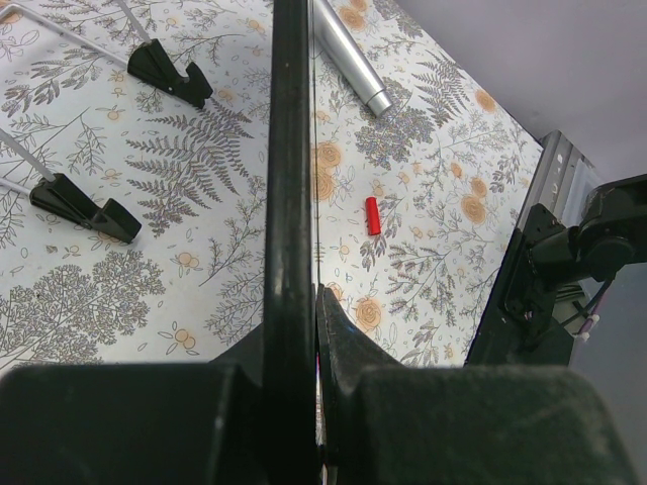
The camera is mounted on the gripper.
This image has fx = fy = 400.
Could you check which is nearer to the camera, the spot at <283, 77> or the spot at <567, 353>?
spot at <283, 77>
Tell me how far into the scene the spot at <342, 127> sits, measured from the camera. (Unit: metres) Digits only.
0.445
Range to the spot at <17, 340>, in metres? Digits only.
0.250
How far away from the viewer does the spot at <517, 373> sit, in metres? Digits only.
0.033
